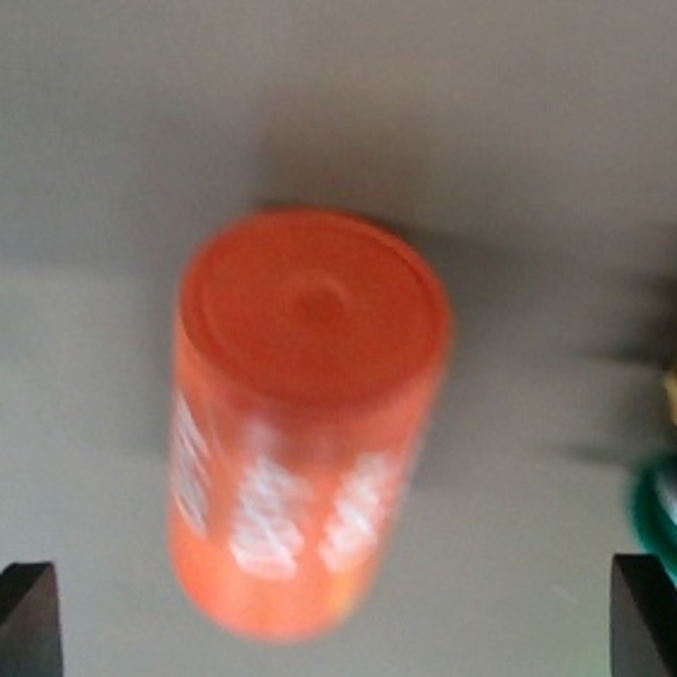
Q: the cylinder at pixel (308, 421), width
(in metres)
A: The cylinder at pixel (308, 421) has a width of 0.044 metres.
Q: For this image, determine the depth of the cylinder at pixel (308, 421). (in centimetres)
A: The cylinder at pixel (308, 421) sits 14.6 centimetres from the camera.
